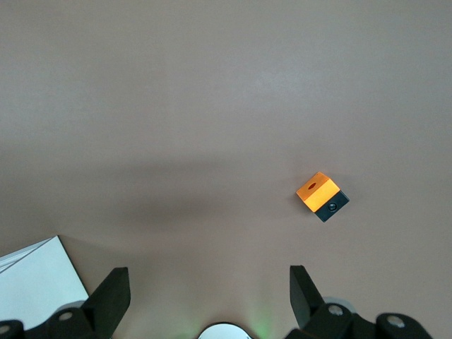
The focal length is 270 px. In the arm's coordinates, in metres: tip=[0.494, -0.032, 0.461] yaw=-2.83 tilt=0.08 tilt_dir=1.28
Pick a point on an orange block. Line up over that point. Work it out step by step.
Orange block: at (320, 188)
Where the gripper would land: (230, 158)
Offset right in the image ≈ 0.184 m
Offset up in the image ≈ -0.052 m
Image right, in the arm's axes = (cos(yaw), sin(yaw)) = (cos(-2.83), sin(-2.83)) = (-0.952, -0.307)
Image up, in the arm's axes = (-sin(yaw), cos(yaw)) = (0.307, -0.952)
Move = offset right × image right + offset up × image up = 0.184 × (-0.952, -0.307) + (-0.052) × (0.307, -0.952) = (-0.191, -0.007) m
Target = tip + move = (0.494, -0.032) + (-0.191, -0.007) = (0.303, -0.039) m
Length of the move = √((-0.191)² + (-0.007)²) = 0.191 m
Already lined up (within 0.02 m)? 0.191 ≥ 0.02, so no
